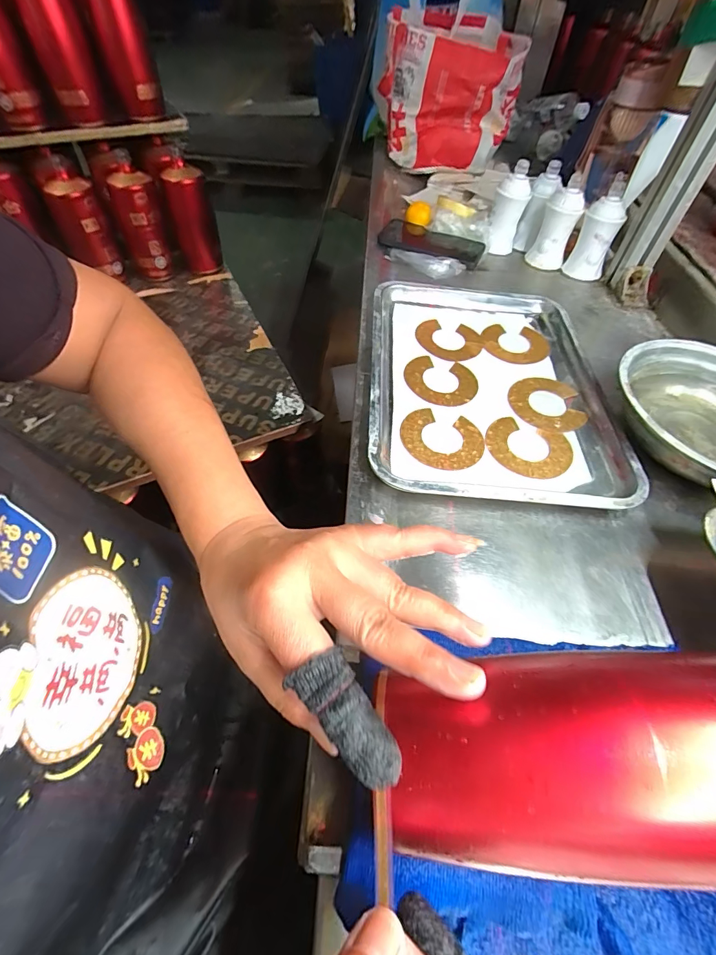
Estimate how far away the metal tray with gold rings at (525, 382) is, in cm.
45.5
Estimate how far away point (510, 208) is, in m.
0.616
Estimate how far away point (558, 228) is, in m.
0.613
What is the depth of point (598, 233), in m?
0.589
